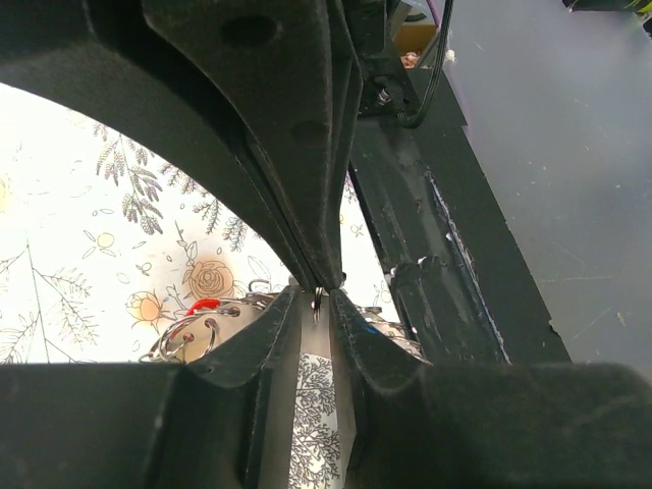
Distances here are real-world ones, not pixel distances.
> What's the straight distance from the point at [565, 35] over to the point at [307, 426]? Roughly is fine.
0.52 meters.
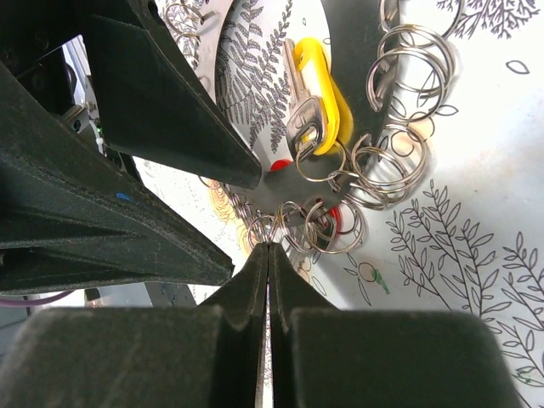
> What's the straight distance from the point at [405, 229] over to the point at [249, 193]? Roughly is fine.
0.09 meters.
